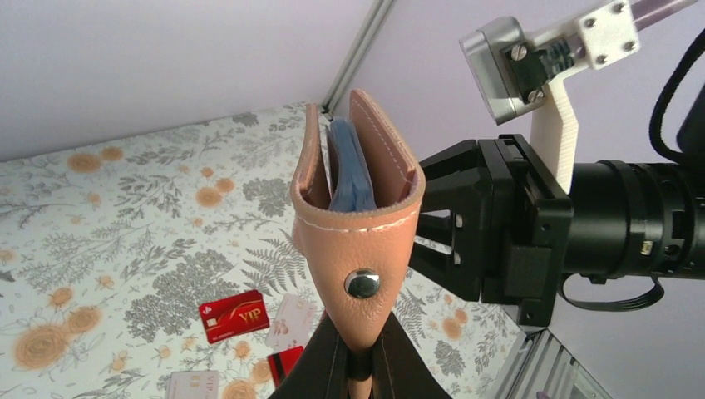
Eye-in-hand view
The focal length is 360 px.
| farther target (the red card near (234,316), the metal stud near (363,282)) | red card |
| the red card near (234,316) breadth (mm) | 53 |
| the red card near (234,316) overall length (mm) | 83 |
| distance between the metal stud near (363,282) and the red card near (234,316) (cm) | 48.1 |
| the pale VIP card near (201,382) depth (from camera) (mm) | 430 |
